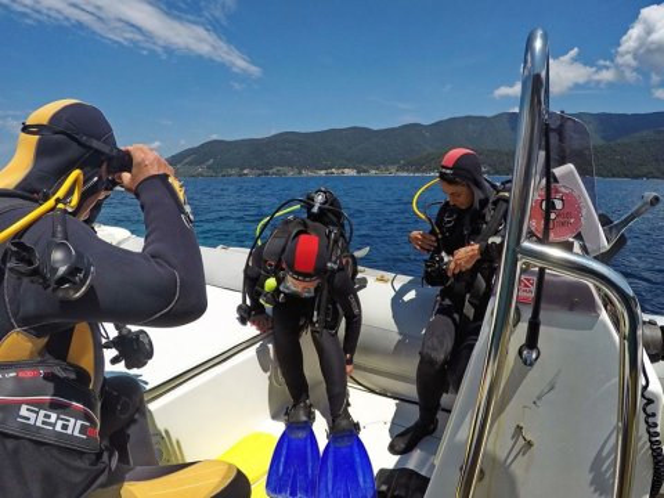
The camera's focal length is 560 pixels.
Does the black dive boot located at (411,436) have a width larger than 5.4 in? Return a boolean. False
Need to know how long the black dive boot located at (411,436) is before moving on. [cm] I make the black dive boot located at (411,436) about 26.8 cm.
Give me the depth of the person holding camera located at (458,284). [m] 2.533 m from the camera.
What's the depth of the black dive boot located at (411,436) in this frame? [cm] That's 260.4 cm.
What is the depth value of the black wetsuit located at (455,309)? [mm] Approximately 2554 mm.
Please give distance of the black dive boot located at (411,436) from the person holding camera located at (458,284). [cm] Approximately 73.9 cm.
